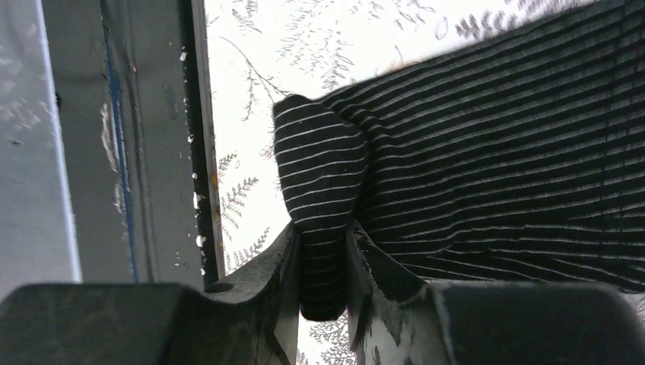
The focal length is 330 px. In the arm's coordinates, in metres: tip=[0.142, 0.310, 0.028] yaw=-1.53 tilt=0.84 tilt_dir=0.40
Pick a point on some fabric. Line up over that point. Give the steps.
Fabric: pixel (473, 151)
Where the gripper would land: (323, 226)
Error right in the image ≈ 0.061 m
Error up in the image ≈ 0.034 m
Image right, in the arm's axes = (cos(yaw), sin(yaw)) = (cos(-1.53), sin(-1.53)) = (0.041, -0.999)
Image up, in the arm's axes = (-sin(yaw), cos(yaw)) = (0.999, 0.041)
Move = error right × image right + error up × image up = 0.061 × (0.041, -0.999) + 0.034 × (0.999, 0.041) = (0.036, -0.060) m
New position = tip + move = (0.142, 0.310) + (0.036, -0.060) = (0.178, 0.250) m
Length of the move = √(0.036² + (-0.060)²) = 0.070 m
Lined up already (within 0.02 m)? 0.070 ≥ 0.02, so no
